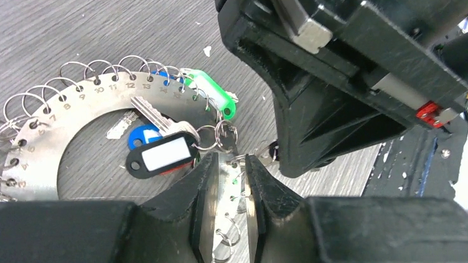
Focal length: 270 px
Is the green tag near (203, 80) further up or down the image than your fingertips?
up
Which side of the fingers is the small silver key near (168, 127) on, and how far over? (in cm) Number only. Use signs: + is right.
-4.3
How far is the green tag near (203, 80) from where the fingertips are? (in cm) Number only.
8.2
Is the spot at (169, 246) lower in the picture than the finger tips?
yes
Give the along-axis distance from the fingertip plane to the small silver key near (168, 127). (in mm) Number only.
34
